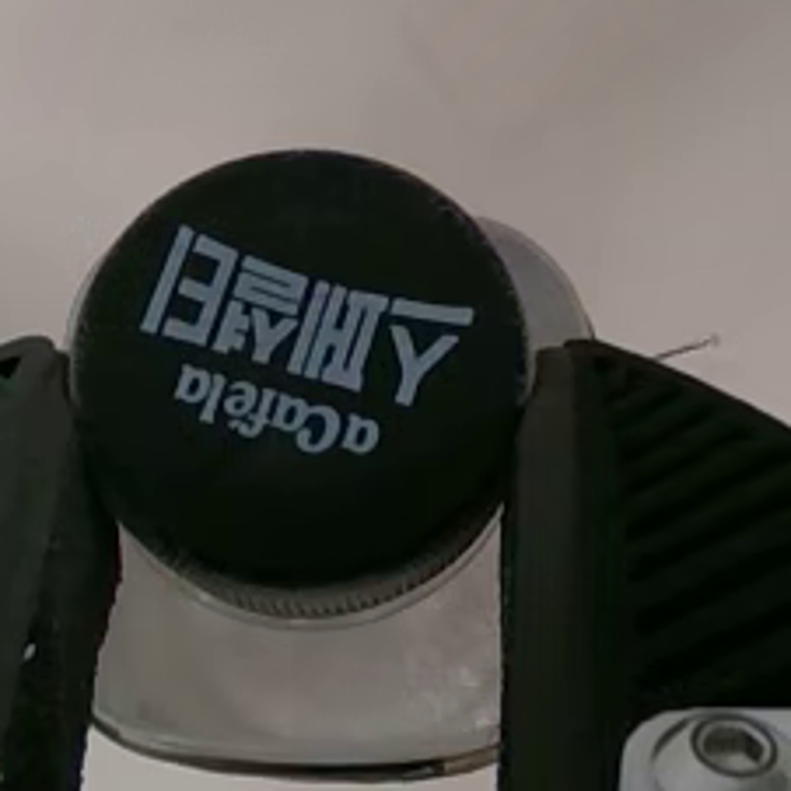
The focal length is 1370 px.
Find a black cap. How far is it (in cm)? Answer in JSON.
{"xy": [299, 379], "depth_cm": 11.5}
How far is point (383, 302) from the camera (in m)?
0.12
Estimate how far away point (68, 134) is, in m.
0.32
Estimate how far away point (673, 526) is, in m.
0.10
